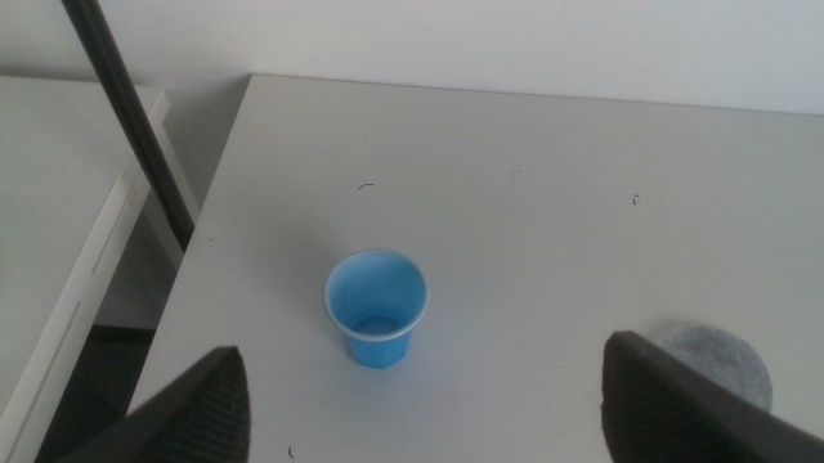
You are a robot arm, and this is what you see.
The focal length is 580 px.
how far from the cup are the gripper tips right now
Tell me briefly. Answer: That's about 351 millimetres.
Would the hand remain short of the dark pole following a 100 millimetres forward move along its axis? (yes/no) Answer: yes
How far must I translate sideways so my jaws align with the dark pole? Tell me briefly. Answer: I'd say 203 millimetres left.
